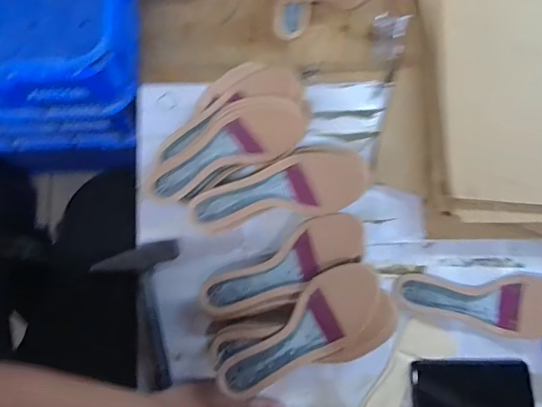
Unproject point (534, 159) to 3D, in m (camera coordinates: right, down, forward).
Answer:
(0.387, -0.066, 0.647)

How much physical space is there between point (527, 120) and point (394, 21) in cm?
26.4

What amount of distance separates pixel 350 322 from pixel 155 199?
1.022ft

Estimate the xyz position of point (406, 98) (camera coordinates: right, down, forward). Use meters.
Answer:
(0.214, -0.169, 0.672)

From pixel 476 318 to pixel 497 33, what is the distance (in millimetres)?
444

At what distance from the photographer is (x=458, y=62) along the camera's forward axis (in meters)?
0.71

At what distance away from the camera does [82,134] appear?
75.2 centimetres

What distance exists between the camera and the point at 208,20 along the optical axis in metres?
0.71

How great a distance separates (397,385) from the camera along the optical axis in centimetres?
62.3

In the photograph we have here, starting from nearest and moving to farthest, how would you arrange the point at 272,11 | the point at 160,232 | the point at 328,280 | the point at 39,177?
the point at 328,280, the point at 160,232, the point at 272,11, the point at 39,177

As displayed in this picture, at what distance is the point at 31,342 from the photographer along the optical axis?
1.984 feet

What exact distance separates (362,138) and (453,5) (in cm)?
25.9

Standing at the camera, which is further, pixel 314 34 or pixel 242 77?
pixel 314 34

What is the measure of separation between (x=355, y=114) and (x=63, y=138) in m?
0.56

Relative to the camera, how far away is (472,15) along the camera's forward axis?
68.7 centimetres

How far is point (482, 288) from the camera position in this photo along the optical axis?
654 mm

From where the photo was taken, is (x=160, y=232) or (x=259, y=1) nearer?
(x=160, y=232)

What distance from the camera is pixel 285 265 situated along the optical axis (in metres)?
0.58

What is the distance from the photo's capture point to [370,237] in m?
0.66

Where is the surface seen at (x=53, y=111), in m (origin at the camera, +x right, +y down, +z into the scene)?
(-0.367, -0.155, 0.645)

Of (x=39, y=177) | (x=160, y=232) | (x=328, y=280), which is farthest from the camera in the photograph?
(x=39, y=177)

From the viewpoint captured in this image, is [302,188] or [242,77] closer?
[302,188]

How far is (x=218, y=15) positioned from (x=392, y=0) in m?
0.33
